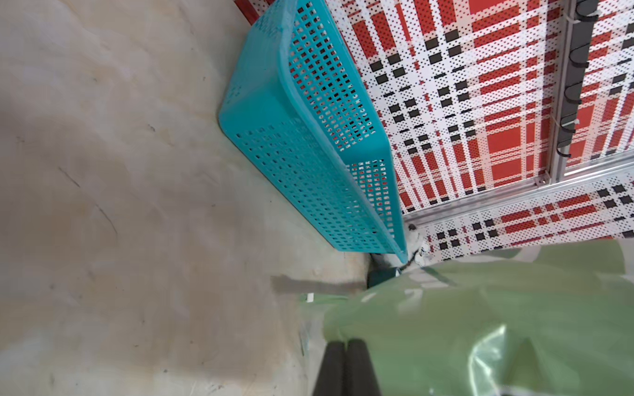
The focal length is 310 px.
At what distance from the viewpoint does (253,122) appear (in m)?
0.301

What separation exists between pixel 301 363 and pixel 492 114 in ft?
1.920

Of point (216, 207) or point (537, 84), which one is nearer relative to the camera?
point (216, 207)

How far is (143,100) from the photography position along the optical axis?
0.256 meters

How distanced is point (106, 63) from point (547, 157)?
2.892 ft

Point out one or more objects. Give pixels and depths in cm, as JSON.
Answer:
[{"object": "teal basket", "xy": [278, 106], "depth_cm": 27.3}]

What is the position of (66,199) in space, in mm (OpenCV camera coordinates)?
(-141, 0, 192)

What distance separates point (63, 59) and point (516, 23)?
1.912ft

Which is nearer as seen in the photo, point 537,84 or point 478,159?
point 537,84

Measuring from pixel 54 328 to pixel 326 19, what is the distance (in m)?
0.428

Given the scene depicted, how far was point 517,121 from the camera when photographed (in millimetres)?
644

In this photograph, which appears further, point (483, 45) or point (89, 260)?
point (483, 45)

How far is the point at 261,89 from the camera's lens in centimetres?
27.6

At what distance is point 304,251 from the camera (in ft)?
1.378

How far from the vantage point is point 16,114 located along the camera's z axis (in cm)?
18.1

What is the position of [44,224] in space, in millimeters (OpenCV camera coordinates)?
(-143, 12, 180)

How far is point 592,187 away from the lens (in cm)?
75.2

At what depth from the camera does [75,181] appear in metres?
0.199
